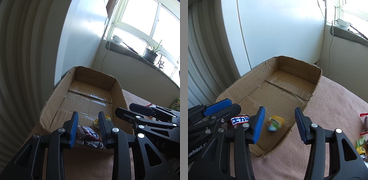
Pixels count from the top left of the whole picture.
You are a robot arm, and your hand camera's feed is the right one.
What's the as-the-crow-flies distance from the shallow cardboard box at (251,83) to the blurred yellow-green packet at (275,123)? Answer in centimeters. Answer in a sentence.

The estimated distance from the blurred yellow-green packet at (275,123) to the shallow cardboard box at (251,83) is 13.8 centimetres.

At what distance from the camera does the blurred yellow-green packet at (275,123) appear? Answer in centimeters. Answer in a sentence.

Looking through the camera, the blurred yellow-green packet at (275,123) is about 16.3 centimetres away.

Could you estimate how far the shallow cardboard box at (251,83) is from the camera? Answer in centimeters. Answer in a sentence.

The z-distance from the camera to the shallow cardboard box at (251,83) is 24.1 centimetres.

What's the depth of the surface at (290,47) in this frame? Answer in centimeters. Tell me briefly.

The surface at (290,47) sits 32.0 centimetres from the camera.

